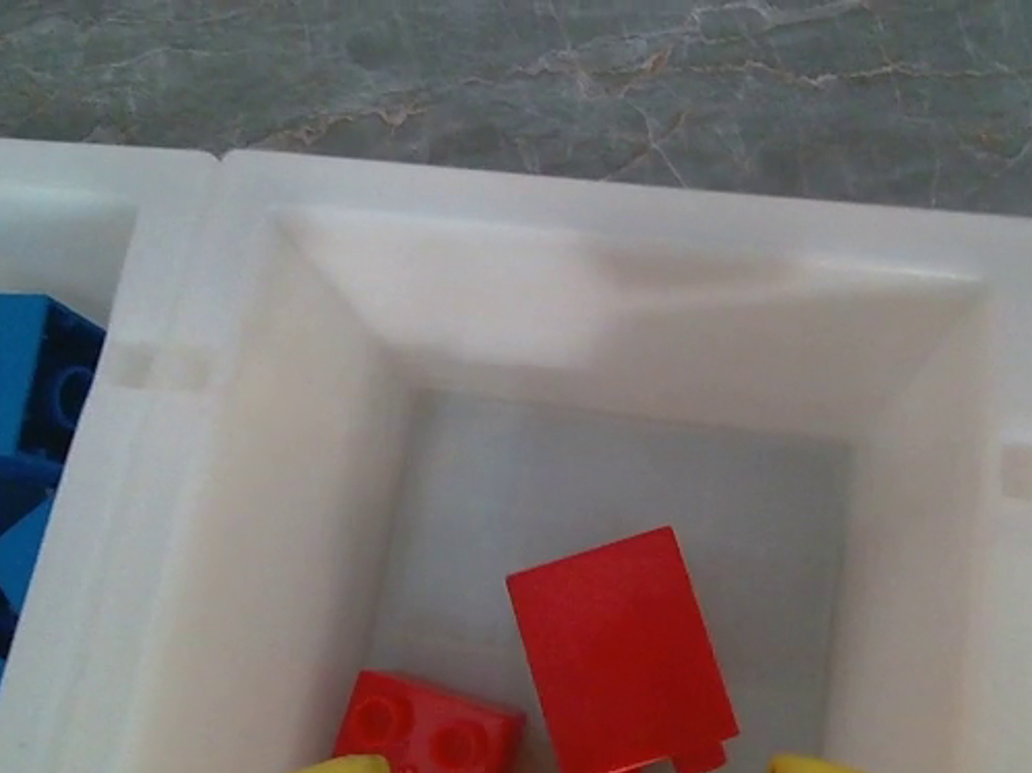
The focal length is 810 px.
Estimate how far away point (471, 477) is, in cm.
18.4
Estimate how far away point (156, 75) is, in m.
0.223
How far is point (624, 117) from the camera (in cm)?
20.5
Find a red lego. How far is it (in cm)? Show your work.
Pixel: (620, 657)
Opposite edges: (588, 552), (653, 762)
Size in the image = sqrt((653 - 588)^2 + (762 - 552)^2) = 220 px
Actual size: about 3.7 cm
Depth = focal length * actual size / size in the image = 810 * 3.7 / 220 = 13.6 cm
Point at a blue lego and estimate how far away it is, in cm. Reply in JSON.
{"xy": [13, 558], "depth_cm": 15.8}
